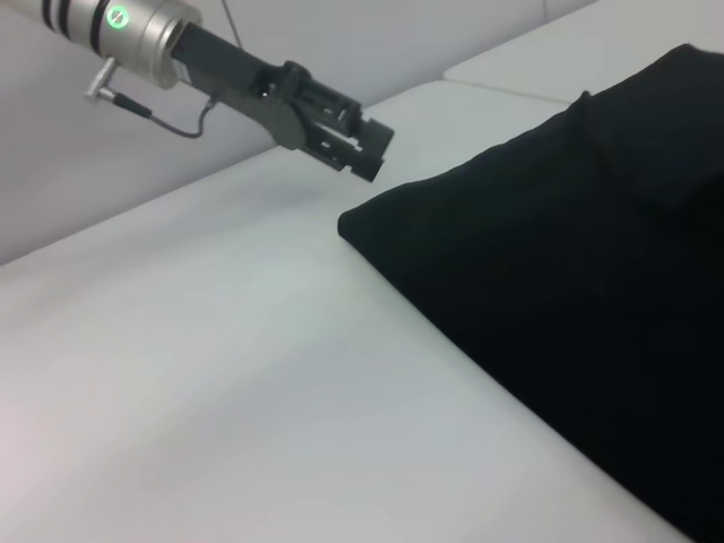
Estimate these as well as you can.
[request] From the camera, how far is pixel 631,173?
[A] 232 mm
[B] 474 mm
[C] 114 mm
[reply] B
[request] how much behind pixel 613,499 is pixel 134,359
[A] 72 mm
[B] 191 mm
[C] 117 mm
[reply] B
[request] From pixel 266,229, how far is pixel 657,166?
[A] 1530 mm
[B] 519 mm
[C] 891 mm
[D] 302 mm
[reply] D
